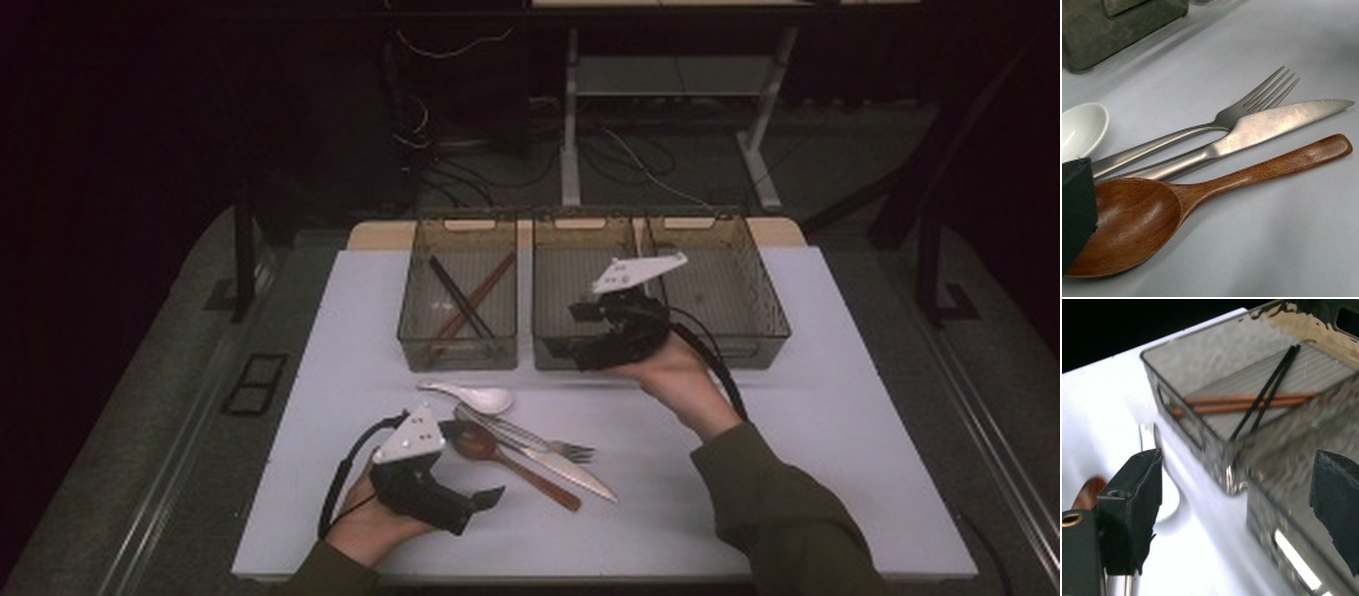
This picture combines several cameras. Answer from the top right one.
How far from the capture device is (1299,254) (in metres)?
0.14

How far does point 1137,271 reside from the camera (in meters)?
0.12

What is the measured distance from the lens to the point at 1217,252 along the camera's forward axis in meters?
0.13

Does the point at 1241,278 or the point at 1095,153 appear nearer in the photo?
the point at 1241,278

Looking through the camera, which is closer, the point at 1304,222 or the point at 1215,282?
the point at 1215,282

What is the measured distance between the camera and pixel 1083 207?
7.6 centimetres

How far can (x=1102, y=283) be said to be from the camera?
119 millimetres

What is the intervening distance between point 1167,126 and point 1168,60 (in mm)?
79

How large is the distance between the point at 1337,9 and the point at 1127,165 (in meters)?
0.34

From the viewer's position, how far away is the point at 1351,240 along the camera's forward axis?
0.14 metres

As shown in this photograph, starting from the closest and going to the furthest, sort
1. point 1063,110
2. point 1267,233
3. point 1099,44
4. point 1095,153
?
point 1267,233 < point 1095,153 < point 1063,110 < point 1099,44

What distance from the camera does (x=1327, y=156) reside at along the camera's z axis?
6.84 inches

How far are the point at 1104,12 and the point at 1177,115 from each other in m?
0.09

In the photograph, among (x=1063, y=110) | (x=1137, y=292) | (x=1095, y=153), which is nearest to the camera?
(x=1137, y=292)

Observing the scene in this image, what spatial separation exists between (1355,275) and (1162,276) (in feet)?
0.30

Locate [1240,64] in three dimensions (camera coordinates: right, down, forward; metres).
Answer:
(0.026, -0.073, 0.245)

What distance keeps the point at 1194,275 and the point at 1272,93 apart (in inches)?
5.86

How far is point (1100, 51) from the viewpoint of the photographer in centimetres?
21.5

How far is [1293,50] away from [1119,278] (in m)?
0.24

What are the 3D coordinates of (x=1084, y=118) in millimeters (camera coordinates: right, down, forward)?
(-72, -17, 160)

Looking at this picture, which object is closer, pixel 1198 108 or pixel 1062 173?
pixel 1062 173

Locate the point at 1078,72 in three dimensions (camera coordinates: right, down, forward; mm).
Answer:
(-100, -58, 210)

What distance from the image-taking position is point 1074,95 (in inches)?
7.68
